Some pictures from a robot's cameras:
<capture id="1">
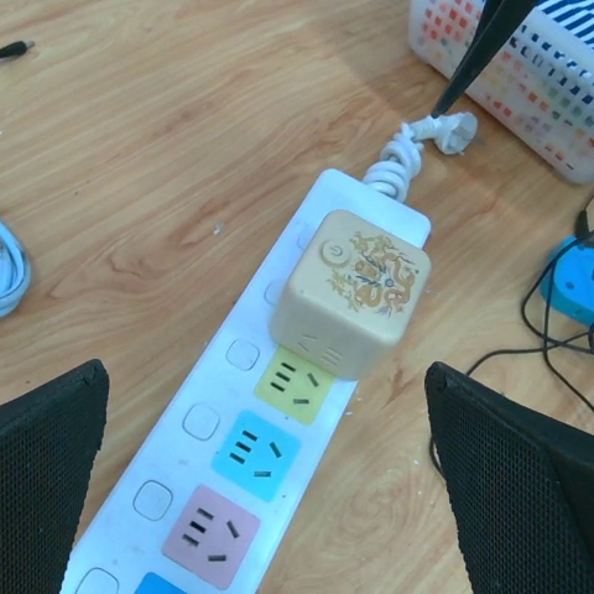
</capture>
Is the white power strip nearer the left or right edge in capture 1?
left
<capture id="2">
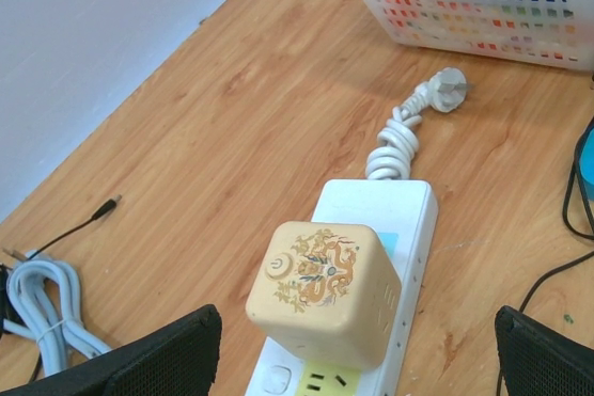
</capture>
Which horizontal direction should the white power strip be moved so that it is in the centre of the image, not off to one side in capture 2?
left
